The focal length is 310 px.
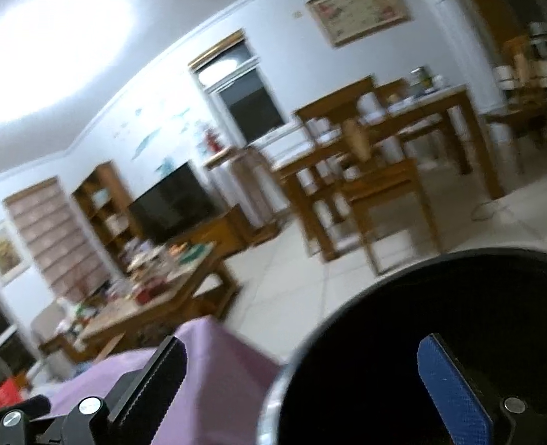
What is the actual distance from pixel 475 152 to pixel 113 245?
186.37 inches

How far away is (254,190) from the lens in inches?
142.23

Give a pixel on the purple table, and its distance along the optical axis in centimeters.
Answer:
(206, 436), 22.9 centimeters

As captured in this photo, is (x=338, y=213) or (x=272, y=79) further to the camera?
(x=272, y=79)

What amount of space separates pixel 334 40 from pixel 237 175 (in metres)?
1.956

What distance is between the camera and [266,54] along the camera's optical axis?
3366 mm

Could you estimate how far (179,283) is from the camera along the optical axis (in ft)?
6.687

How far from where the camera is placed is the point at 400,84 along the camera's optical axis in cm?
293.8

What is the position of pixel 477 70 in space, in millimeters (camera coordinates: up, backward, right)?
(1700, -2518, 2079)

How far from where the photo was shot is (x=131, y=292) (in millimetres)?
2468

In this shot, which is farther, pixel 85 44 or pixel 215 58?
pixel 215 58

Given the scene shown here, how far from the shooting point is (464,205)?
74.46 inches

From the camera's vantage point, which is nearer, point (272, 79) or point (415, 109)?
point (415, 109)

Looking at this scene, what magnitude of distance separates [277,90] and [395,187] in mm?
2478

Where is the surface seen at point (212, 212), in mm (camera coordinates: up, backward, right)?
(130, -3745, -740)

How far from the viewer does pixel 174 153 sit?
400.3 centimetres

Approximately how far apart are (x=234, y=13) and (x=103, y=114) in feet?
7.719

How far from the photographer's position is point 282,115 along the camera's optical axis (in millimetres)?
3621
